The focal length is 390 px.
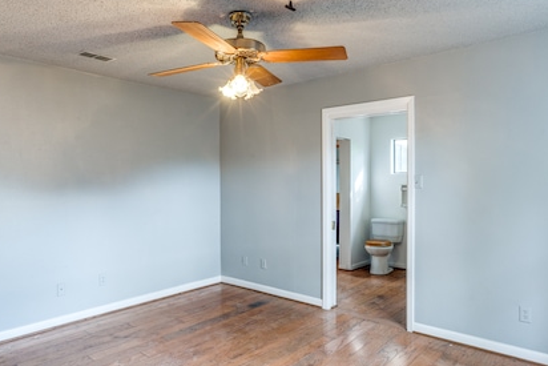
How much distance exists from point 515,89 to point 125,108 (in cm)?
371

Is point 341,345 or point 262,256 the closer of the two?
point 341,345

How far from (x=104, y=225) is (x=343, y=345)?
2.68 m

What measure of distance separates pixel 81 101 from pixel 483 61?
373 cm

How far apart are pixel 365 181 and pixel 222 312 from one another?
332cm

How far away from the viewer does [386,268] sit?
5796mm

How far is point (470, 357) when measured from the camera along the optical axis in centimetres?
312

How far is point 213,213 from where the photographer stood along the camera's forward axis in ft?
17.1

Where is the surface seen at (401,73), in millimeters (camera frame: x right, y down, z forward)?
(1180, -1018, 3703)

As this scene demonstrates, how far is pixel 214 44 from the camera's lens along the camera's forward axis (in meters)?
2.20

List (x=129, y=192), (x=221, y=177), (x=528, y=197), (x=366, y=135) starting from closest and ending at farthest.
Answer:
(x=528, y=197) → (x=129, y=192) → (x=221, y=177) → (x=366, y=135)

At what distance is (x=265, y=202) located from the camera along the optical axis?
4812 millimetres

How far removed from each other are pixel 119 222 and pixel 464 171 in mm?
3460

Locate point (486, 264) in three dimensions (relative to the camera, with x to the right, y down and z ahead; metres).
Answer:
(1.74, 0.67, 3.26)

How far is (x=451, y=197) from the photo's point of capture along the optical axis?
3433mm

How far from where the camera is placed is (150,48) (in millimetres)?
3216

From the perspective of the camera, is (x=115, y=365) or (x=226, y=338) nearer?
(x=115, y=365)

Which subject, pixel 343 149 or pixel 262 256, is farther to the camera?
pixel 343 149

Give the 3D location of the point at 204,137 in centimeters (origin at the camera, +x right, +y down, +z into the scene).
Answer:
(-93, -59, 509)

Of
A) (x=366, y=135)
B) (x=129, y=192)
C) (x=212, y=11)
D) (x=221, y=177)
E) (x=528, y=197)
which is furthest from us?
(x=366, y=135)

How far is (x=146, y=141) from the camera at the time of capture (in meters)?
4.44

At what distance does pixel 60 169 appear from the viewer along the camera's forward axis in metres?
3.71

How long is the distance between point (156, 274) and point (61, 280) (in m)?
1.08
